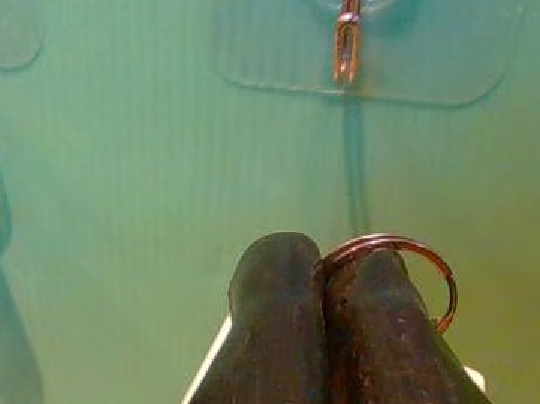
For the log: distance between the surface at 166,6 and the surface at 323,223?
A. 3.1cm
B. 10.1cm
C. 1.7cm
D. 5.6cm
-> D.
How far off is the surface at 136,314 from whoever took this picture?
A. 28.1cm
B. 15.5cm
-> B.
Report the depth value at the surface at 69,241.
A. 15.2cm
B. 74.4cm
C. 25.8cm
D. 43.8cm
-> A.
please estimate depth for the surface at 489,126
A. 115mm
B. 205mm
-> A.
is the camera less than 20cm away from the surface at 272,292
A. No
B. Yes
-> B.
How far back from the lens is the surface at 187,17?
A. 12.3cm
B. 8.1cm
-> A.
